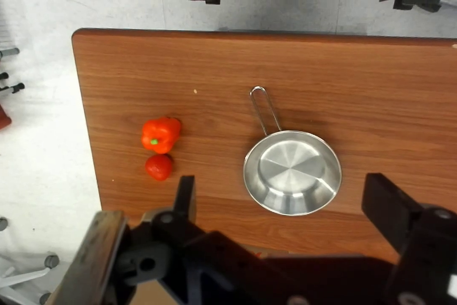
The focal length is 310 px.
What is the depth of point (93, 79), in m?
0.471
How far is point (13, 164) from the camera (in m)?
1.597
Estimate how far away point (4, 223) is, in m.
1.803
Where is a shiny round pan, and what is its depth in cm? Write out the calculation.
Pixel: (292, 170)
Edges: (249, 193), (303, 131)
Apparent size = sqrt((303 - 249)**2 + (193 - 131)**2) = 82 px
Real size ~ 12.1 cm
Depth = focal length * real size / apparent size = 310 * 12.1 / 82 = 45.7 cm
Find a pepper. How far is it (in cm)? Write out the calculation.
Pixel: (160, 136)
Edges: (158, 153), (163, 116)
Apparent size = sqrt((163 - 158)**2 + (153 - 116)**2) = 37 px
Real size ~ 5.0 cm
Depth = focal length * real size / apparent size = 310 * 5.0 / 37 = 41.9 cm
